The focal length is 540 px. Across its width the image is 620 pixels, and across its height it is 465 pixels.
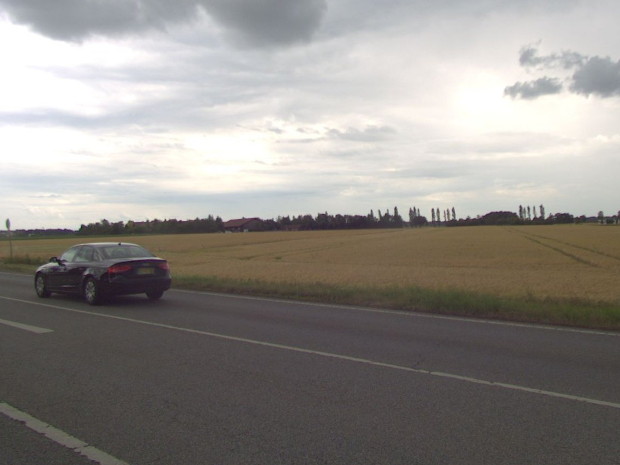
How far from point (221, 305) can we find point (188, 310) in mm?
1178

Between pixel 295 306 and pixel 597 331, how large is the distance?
6.07 meters

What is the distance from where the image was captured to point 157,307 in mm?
12298

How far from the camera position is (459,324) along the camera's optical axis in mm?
9311

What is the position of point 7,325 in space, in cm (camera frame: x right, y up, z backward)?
(-552, -165, -1004)

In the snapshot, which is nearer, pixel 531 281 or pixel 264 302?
pixel 264 302

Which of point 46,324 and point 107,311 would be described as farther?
point 107,311

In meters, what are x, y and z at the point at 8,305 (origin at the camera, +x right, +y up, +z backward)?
(-7.37, -1.72, -13.47)

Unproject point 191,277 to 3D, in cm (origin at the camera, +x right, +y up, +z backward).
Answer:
(-252, -94, -1167)

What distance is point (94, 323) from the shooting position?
10.1 metres

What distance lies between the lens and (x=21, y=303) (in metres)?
13.6

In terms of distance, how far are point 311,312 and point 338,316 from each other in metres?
0.88

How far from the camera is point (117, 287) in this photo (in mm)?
11680

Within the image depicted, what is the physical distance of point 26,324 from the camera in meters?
10.1

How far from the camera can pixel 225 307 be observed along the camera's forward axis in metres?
12.3

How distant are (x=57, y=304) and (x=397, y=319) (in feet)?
28.0

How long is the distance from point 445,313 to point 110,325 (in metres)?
6.21

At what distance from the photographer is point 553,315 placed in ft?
31.2

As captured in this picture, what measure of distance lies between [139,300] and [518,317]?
7.35 meters

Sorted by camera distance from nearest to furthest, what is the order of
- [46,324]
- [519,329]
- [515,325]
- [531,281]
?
1. [519,329]
2. [515,325]
3. [46,324]
4. [531,281]

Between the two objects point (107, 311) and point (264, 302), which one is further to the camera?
point (264, 302)

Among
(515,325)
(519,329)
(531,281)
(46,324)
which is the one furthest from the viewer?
(531,281)

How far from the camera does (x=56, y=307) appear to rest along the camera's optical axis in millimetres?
12837
